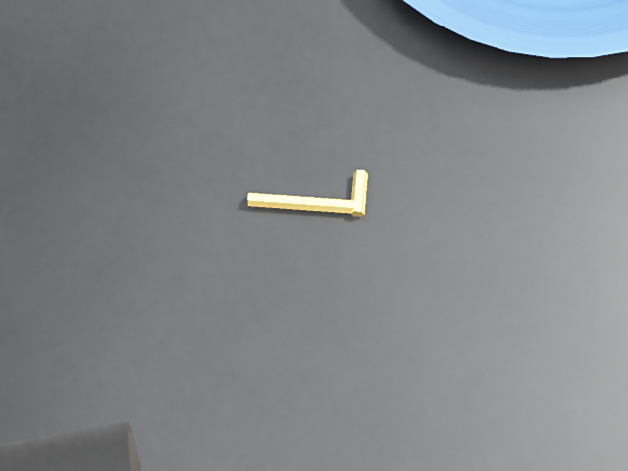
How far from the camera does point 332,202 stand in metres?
0.827

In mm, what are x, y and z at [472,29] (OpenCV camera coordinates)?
(72, -94, 848)

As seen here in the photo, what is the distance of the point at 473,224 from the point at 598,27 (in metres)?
0.111

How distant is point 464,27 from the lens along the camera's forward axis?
0.849 m

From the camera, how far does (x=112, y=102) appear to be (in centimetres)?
85.5

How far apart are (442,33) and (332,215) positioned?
0.107 meters

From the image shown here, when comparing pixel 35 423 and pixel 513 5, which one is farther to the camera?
pixel 513 5

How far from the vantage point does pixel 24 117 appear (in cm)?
85.3

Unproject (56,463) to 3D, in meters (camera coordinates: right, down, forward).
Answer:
(-0.060, 0.053, 0.430)

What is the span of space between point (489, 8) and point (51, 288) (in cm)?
23.9

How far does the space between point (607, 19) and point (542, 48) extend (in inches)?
1.48

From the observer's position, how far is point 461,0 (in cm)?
86.1

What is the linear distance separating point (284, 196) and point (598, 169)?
14.2 cm

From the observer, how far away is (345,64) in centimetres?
86.3

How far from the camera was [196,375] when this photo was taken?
79.9 centimetres

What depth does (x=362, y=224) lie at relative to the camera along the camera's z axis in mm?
829

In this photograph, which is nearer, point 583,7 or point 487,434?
point 487,434

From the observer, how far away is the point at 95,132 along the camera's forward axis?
849 mm

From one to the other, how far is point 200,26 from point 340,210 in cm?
11.8

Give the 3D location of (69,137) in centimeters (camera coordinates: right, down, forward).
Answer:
(-11.2, -4.4, 84.8)
